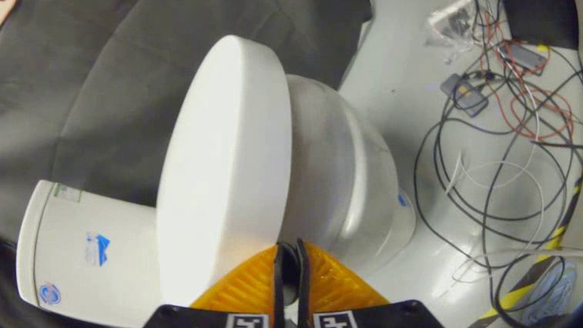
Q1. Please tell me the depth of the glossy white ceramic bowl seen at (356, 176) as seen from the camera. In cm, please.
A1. 18.4cm

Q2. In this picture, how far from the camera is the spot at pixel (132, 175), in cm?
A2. 60.6cm

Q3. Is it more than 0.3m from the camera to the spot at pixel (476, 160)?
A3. yes

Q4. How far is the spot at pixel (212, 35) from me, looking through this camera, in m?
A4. 0.555m

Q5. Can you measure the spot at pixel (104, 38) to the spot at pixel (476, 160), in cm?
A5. 89.7cm

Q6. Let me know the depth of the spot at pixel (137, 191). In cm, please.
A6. 62.9cm

